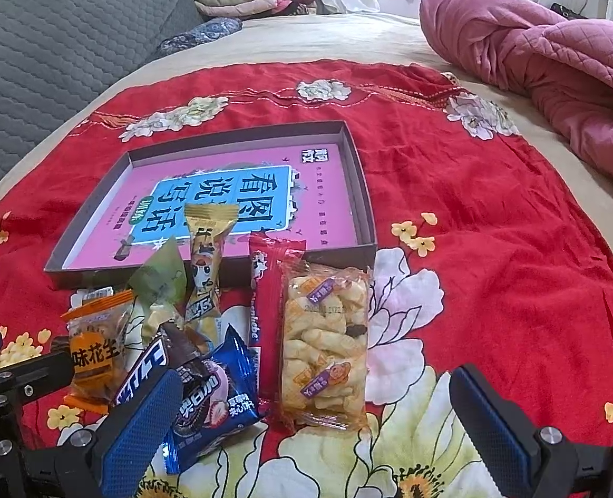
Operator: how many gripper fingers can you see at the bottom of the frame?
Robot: There are two gripper fingers in view.
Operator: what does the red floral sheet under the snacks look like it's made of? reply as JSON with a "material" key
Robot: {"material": "fabric"}
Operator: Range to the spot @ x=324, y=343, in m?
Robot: 0.165 m.
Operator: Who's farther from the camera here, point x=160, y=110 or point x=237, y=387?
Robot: Point x=160, y=110.
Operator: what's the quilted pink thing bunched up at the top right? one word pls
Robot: Blanket
